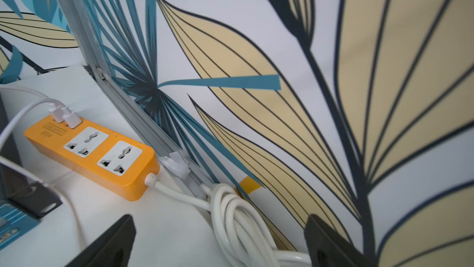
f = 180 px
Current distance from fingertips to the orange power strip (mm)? 176 millimeters
